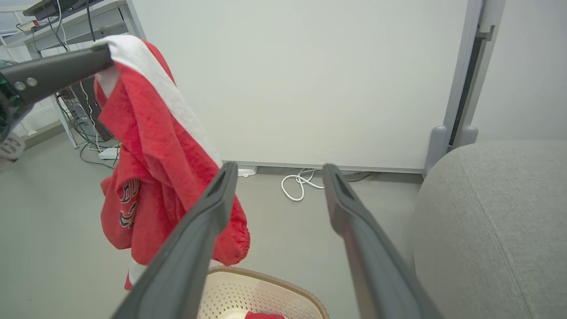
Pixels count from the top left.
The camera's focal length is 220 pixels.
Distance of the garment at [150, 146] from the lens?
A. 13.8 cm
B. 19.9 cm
A. 13.8 cm
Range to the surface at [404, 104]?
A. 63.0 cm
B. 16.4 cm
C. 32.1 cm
A. 63.0 cm
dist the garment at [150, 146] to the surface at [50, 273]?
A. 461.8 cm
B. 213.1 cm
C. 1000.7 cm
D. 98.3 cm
D. 98.3 cm
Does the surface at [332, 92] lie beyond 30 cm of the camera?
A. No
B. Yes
B. Yes
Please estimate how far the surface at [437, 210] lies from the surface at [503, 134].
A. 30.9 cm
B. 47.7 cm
B. 47.7 cm
